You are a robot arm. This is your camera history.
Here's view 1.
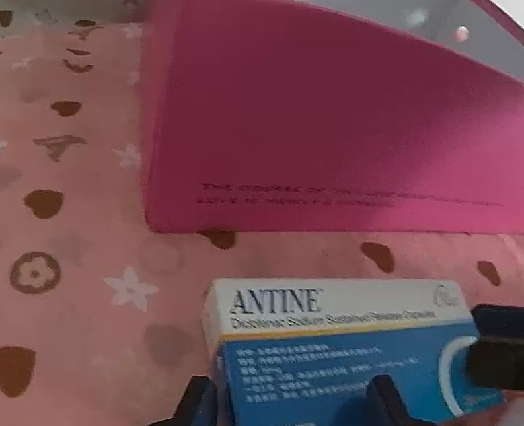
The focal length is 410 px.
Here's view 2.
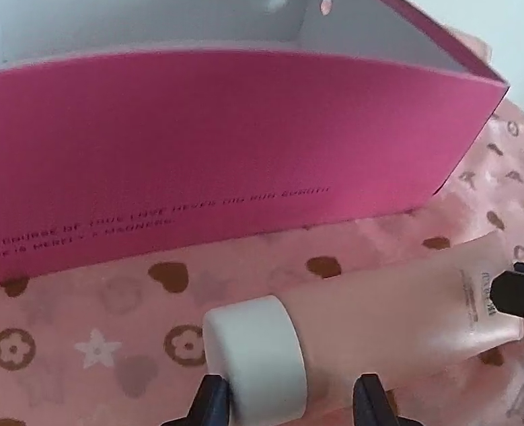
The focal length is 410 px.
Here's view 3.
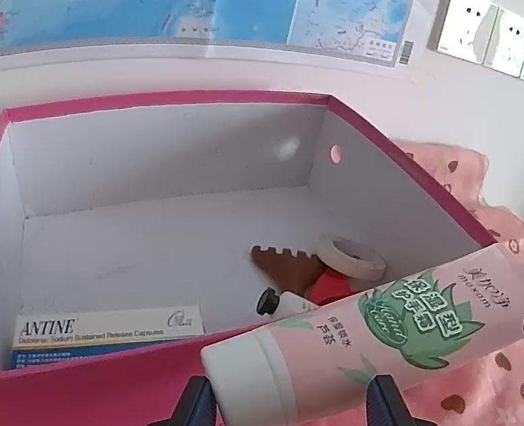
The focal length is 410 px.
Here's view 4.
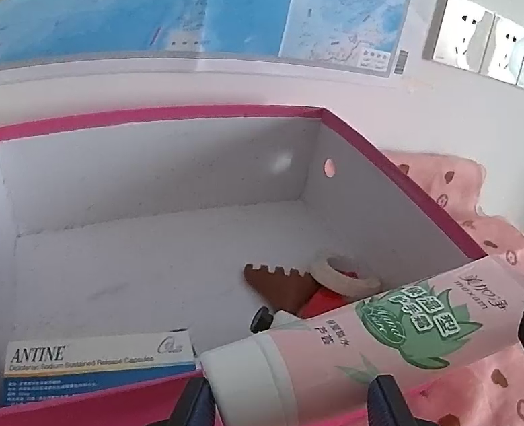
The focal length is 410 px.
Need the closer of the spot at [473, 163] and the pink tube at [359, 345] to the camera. the pink tube at [359, 345]
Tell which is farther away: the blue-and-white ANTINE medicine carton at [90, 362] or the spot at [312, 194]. the spot at [312, 194]
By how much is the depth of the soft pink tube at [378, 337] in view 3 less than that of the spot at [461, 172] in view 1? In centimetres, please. 6.4 centimeters
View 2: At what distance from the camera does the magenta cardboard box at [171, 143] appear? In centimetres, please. 15.6 centimeters
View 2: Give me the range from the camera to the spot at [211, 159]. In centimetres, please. 17.0 centimeters
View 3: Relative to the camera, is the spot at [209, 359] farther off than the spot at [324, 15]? no
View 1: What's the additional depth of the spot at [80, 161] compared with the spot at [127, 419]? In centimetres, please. 7.3 centimeters
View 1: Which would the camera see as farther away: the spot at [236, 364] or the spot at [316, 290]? the spot at [316, 290]
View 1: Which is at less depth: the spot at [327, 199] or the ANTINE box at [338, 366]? the ANTINE box at [338, 366]
